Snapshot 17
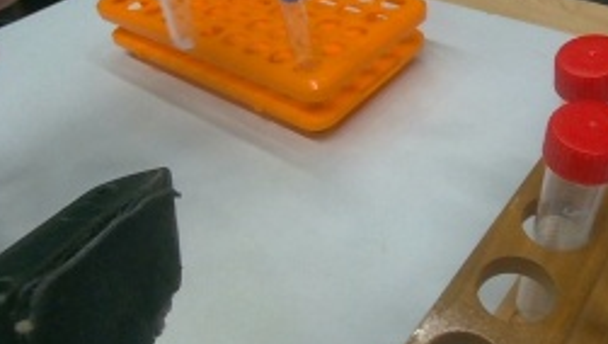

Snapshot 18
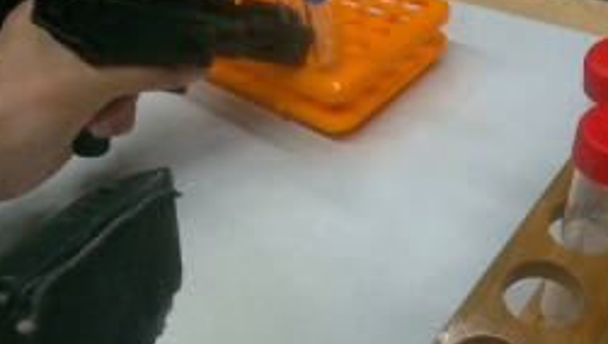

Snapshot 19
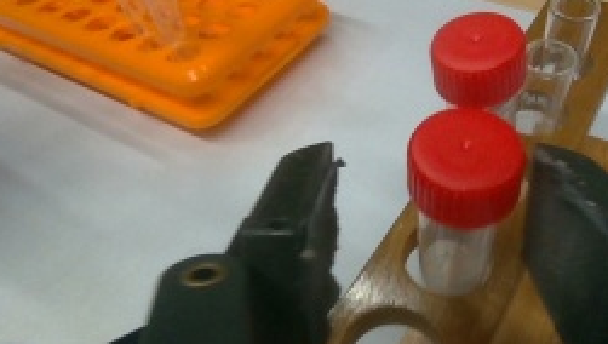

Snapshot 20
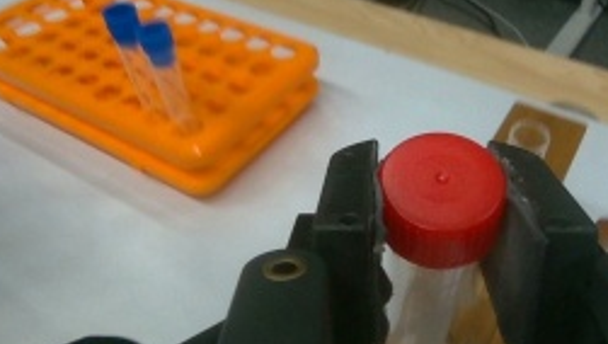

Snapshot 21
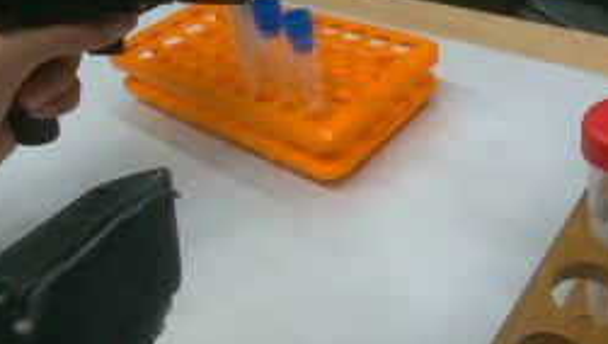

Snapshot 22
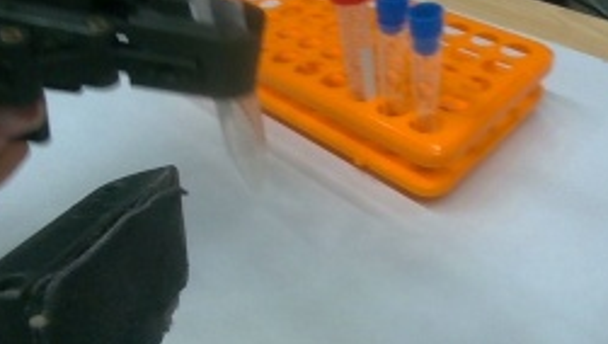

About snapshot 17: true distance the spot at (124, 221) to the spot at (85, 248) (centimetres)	0.8
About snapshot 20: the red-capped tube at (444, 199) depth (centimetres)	8.1
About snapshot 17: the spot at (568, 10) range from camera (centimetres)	44.0
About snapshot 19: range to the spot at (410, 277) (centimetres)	12.6
